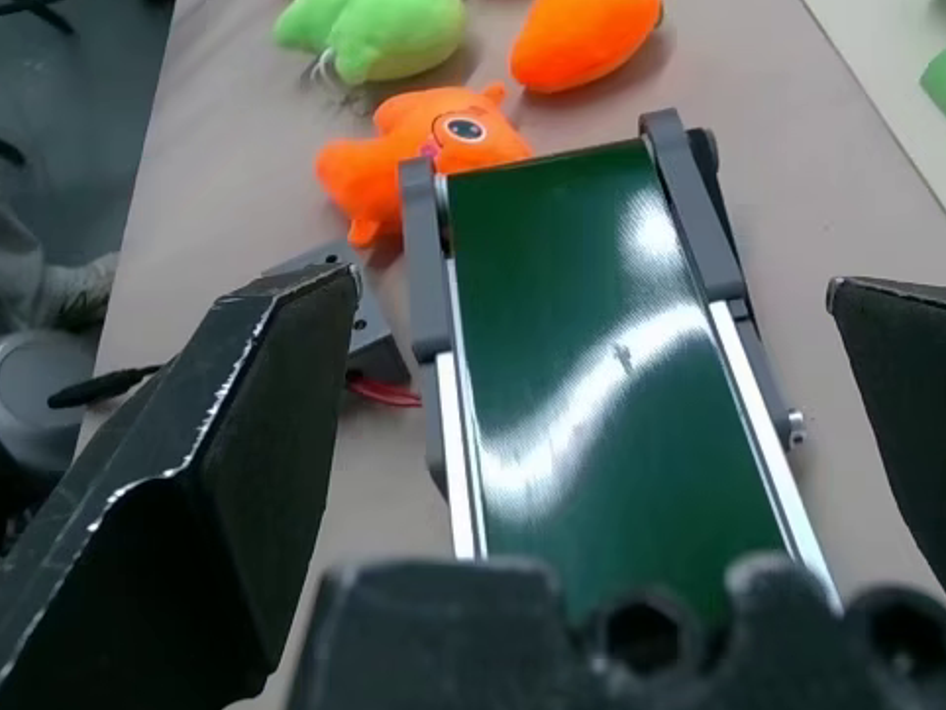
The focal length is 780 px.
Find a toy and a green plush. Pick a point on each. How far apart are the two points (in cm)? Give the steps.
Toy: pixel (454, 124), depth: about 33.7 cm
Green plush: pixel (387, 20), depth: about 39.6 cm
Offset across the image: about 7.4 cm
Depth offset = 39.6 - 33.7 = 5.9 cm
Distance = sqrt(offset across the image^2 + depth offset^2) = sqrt(7.4^2 + 5.9^2) = 9.5 cm
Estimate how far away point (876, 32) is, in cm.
41.8
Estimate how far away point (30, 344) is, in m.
0.418
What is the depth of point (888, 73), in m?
0.396
